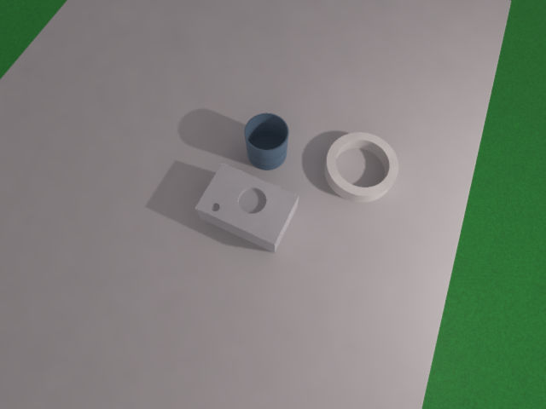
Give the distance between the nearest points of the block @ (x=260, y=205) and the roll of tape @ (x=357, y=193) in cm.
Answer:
6
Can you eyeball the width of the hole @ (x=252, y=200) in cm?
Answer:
4
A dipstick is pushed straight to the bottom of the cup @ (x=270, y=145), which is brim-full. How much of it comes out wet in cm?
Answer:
6
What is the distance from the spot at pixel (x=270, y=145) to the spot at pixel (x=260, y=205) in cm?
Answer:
12
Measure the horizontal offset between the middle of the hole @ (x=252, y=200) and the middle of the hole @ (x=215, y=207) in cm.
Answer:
5
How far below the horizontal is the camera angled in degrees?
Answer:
69
